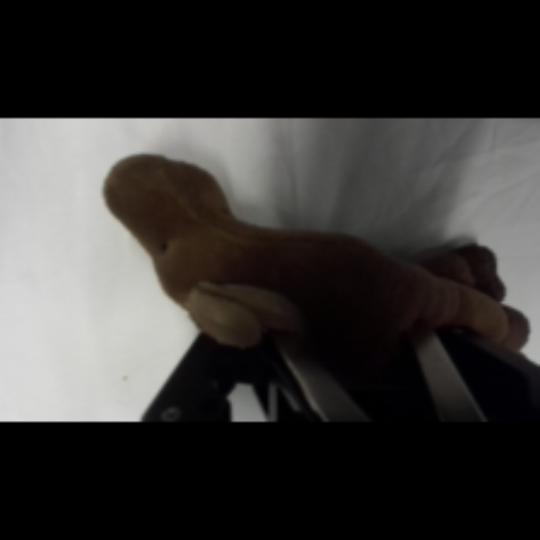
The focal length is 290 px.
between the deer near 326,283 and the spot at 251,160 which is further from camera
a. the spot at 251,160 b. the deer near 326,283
a
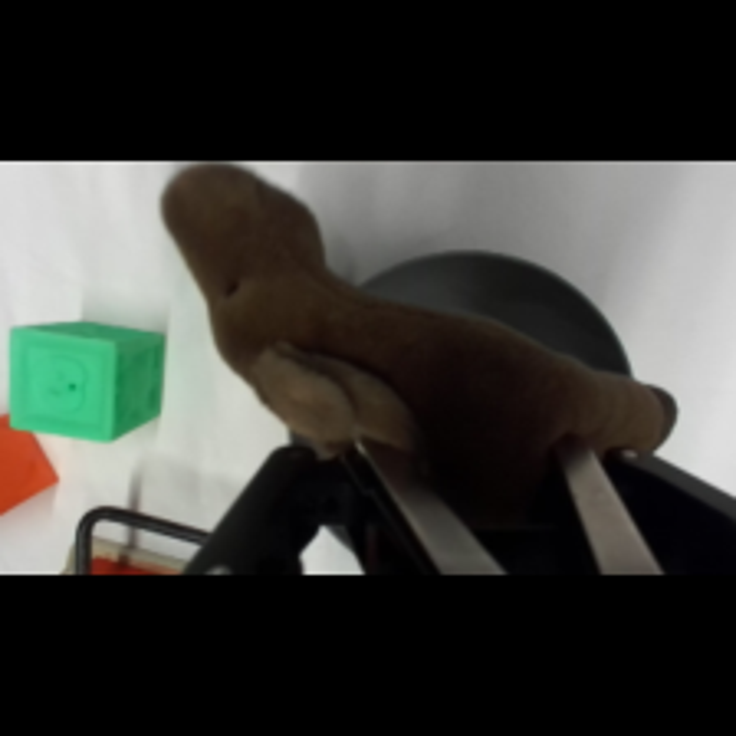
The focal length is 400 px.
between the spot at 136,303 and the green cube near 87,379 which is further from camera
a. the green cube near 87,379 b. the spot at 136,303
b
